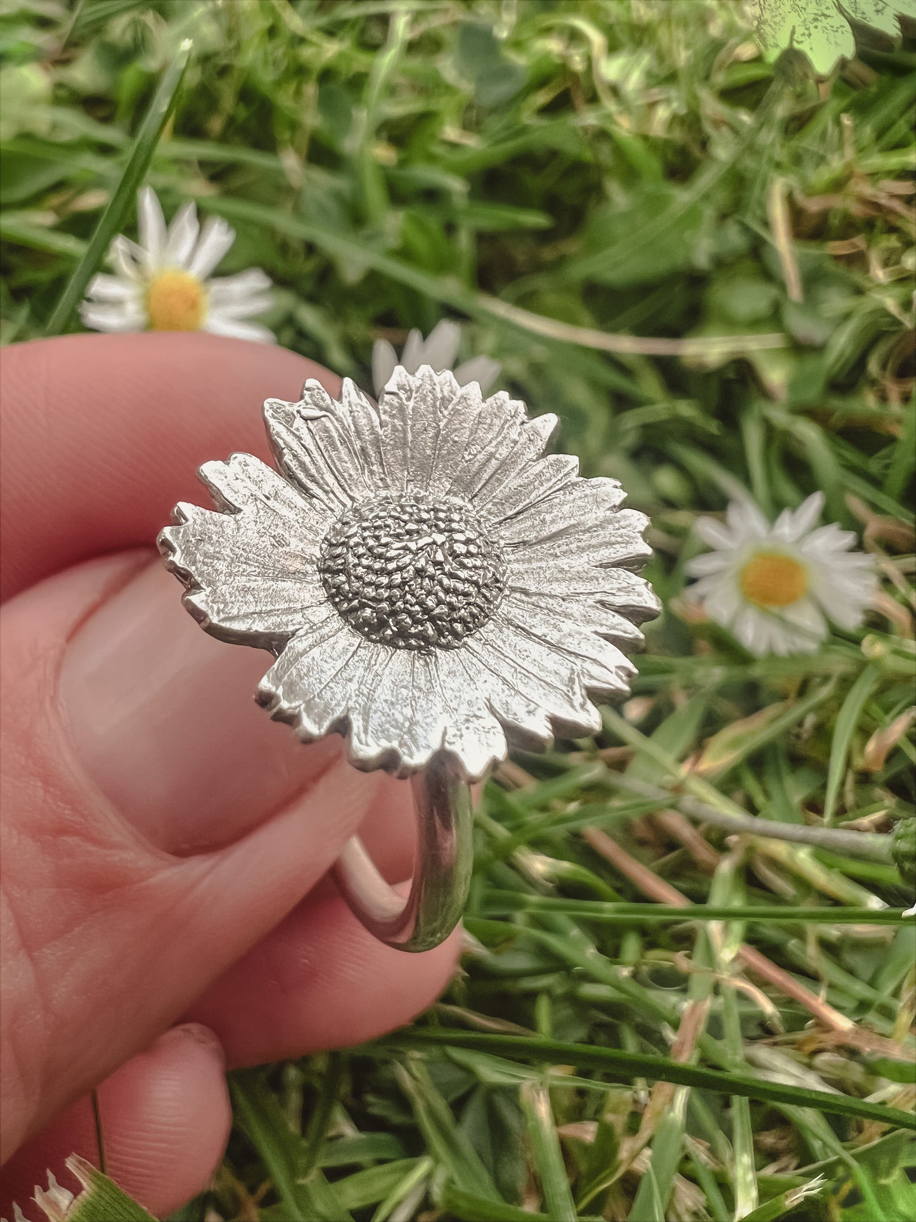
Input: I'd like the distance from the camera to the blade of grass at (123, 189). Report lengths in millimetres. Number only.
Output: 107
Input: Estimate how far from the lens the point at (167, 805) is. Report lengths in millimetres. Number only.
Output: 93
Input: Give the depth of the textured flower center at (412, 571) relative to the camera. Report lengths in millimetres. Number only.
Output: 81
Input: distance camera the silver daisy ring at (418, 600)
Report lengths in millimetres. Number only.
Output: 81
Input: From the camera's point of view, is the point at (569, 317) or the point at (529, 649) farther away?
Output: point at (569, 317)
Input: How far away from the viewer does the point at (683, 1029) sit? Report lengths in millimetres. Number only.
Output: 100
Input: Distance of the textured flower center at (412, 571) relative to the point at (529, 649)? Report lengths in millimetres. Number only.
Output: 7
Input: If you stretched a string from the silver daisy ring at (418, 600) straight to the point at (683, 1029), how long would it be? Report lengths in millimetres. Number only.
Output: 36
